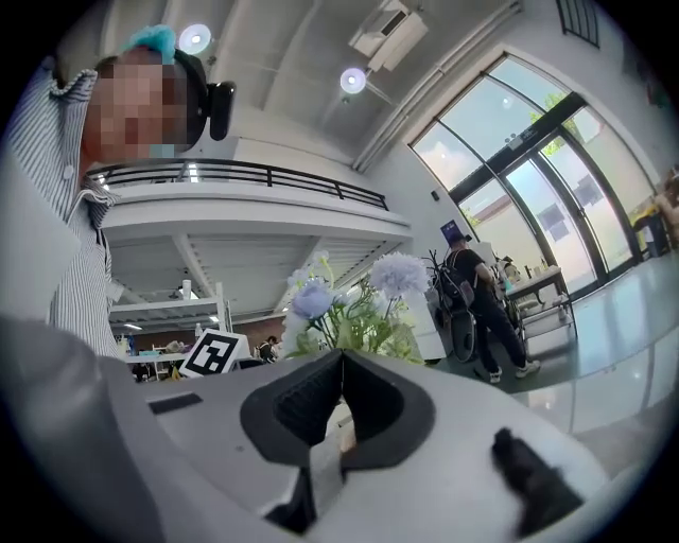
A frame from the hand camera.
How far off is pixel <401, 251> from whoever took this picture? 351.2 centimeters
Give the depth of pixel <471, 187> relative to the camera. 233.5 centimeters
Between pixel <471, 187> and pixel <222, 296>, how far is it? 410.9 centimeters
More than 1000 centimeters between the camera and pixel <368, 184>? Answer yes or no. No
